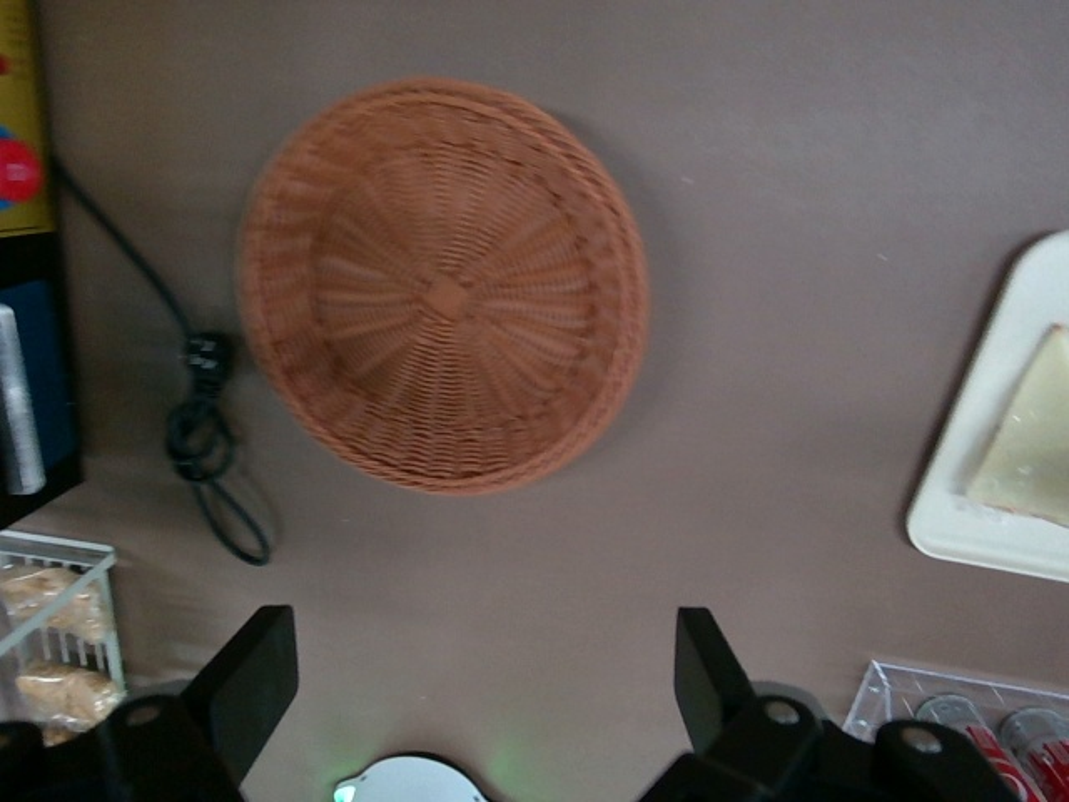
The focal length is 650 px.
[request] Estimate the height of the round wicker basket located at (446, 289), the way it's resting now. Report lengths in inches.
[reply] 2.3 in
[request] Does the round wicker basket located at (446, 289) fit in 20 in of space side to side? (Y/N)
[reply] Y
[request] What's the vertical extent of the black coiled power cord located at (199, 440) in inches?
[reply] 1.2 in
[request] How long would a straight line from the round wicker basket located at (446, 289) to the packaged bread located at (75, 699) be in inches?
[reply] 22.5 in
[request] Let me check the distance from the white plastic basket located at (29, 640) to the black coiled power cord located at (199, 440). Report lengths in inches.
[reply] 12.2 in
